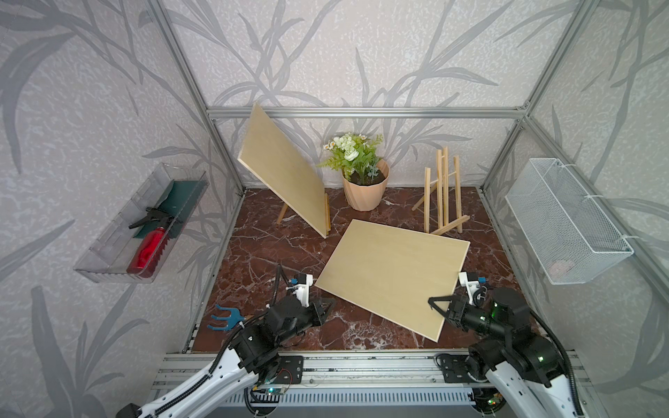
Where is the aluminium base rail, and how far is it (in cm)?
(332, 385), 73.3 cm
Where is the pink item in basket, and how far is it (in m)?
(557, 268), 0.727 m
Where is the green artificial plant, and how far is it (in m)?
(358, 155), 0.933 m
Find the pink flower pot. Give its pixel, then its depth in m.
(360, 198), 1.040 m
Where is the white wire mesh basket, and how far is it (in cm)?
(580, 243), 61.7 cm
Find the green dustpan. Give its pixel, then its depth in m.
(177, 205), 0.726 m
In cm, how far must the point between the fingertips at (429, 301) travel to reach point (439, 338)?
9.3
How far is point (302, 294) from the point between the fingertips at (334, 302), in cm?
11.2
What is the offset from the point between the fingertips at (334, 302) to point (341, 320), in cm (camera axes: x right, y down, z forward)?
1.8, 8.7, 7.5
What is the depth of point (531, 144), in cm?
97.1
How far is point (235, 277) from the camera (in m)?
0.94
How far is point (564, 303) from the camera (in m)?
0.82
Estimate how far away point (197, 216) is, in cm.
94.6
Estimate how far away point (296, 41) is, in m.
0.80
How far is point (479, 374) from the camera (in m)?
0.67
